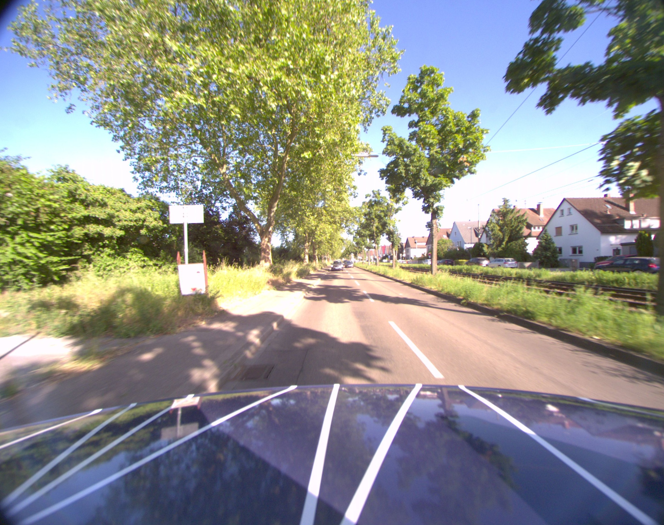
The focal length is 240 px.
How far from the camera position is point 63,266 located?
8.66 m

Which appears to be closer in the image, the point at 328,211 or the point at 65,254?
the point at 65,254

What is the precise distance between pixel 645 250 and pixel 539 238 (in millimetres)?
17524

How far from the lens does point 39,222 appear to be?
756 centimetres

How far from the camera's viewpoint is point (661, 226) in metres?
3.97

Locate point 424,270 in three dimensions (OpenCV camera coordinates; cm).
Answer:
(1321, 109, 3436)

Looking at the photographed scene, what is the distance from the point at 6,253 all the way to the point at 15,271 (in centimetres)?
59

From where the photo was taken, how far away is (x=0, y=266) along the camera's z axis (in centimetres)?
690

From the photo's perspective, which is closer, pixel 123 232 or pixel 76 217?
pixel 76 217

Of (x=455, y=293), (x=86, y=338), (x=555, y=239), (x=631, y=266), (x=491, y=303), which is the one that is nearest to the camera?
(x=86, y=338)

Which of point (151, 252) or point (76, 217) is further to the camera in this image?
point (151, 252)

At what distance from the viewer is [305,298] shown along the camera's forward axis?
429 inches

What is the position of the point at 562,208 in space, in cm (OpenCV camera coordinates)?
(3149, -734, 3236)

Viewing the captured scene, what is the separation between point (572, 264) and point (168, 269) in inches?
1430

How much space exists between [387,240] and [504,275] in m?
10.1

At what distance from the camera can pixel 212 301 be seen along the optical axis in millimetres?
6782

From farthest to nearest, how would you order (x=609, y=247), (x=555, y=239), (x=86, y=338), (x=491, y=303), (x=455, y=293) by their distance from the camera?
1. (x=555, y=239)
2. (x=609, y=247)
3. (x=455, y=293)
4. (x=491, y=303)
5. (x=86, y=338)

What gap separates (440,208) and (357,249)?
5106 centimetres

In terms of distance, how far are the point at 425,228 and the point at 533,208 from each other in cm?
4730

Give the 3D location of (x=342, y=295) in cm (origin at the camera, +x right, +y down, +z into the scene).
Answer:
(53, 156, 1155)

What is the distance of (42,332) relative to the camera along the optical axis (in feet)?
15.2

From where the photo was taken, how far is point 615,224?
2812 cm

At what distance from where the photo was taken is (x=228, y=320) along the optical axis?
21.6 ft
